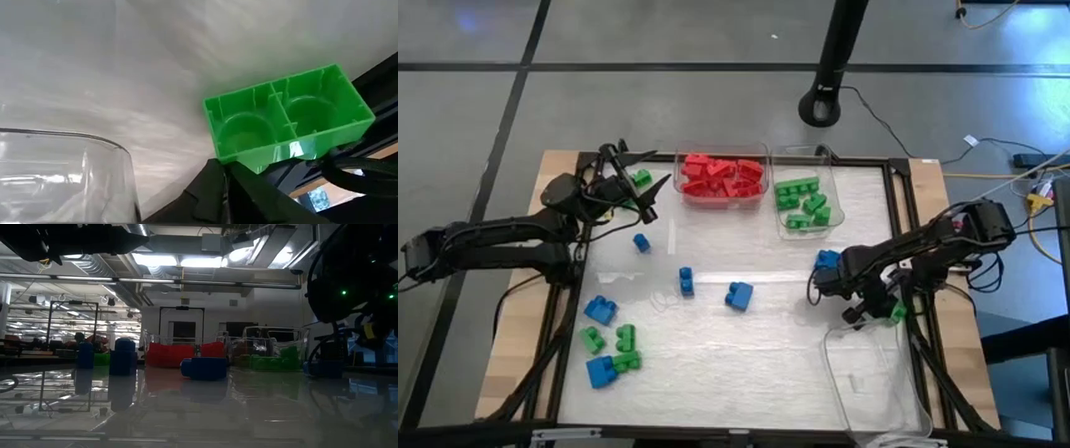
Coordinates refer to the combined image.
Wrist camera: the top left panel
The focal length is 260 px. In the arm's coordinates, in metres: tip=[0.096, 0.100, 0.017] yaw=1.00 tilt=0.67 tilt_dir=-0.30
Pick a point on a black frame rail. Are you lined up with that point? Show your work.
Black frame rail: pixel (393, 83)
Where the gripper would land if lowered straight down: (212, 119)
Gap right in the picture ≈ 0.079 m
Gap up in the picture ≈ 0.018 m
Picture right, in the arm's axes = (cos(yaw), sin(yaw)) = (cos(1.00), sin(1.00)) = (0.540, 0.841)
Picture up, in the arm's axes = (-sin(yaw), cos(yaw)) = (-0.841, 0.540)
Move = gap right × picture right + gap up × picture up = 0.079 × (0.540, 0.841) + 0.018 × (-0.841, 0.540) = (0.028, 0.076) m
Goal = tip + move = (0.096, 0.100) + (0.028, 0.076) = (0.124, 0.176) m
Distance to move = √(0.028² + 0.076²) = 0.081 m
Lined up (within 0.02 m)? 0.081 ≥ 0.02, so no
